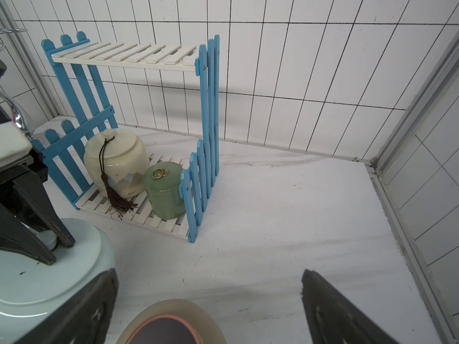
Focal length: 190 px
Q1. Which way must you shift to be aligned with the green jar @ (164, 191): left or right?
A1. left

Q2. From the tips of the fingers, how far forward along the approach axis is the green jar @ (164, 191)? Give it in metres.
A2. 0.234 m

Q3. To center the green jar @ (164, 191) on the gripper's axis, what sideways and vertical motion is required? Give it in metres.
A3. left: 0.084 m, then down: 0.095 m

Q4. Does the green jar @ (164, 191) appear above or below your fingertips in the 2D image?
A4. above

